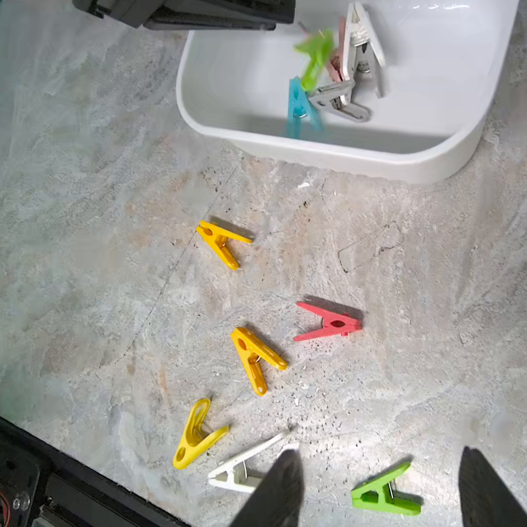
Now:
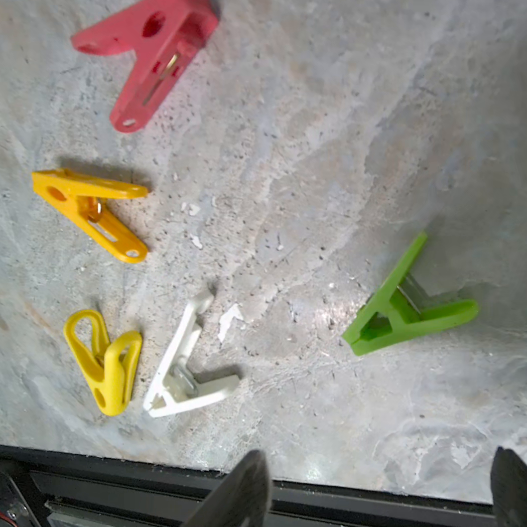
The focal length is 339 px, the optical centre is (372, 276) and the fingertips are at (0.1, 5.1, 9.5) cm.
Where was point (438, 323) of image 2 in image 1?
[399, 509]
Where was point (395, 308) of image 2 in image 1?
[383, 491]
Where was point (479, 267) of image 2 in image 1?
[426, 489]
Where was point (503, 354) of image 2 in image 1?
out of view
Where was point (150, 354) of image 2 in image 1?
[225, 441]
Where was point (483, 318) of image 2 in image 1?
[420, 517]
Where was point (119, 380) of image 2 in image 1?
[201, 449]
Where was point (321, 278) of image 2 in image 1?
[352, 455]
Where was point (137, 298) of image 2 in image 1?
[240, 407]
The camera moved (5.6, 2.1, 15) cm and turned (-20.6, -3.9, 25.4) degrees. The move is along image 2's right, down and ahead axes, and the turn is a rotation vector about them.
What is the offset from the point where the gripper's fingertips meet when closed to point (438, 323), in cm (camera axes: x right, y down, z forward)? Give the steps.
In image 1: (399, 509)
Lens distortion: small, but non-square pixels can throw off triangulation
Depth by eye ≈ 11.3 cm
Right of the camera = (x - centre x) · depth / focal length = (438 - 372) · 11.3 / 339 = 2.2 cm
Down from the camera = (y - centre y) · depth / focal length = (323 - 276) · 11.3 / 339 = 1.6 cm
Offset = (right, down, depth) - fingertips = (2.2, 1.6, 11.3) - (0.1, 5.1, 9.5) = (2.1, -3.5, 1.8) cm
Would the fingertips close on that exact spot? no
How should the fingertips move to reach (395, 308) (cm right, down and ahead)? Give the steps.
In image 1: (383, 491)
Lens distortion: small, but non-square pixels can throw off triangulation
Depth by eye ≈ 11.4 cm
Right of the camera = (x - centre x) · depth / focal length = (395 - 372) · 11.4 / 339 = 0.8 cm
Down from the camera = (y - centre y) · depth / focal length = (308 - 276) · 11.4 / 339 = 1.1 cm
Offset = (right, down, depth) - fingertips = (0.8, 1.1, 11.4) - (0.1, 5.1, 9.5) = (0.7, -4.0, 1.9) cm
Would the fingertips close on that exact spot? no
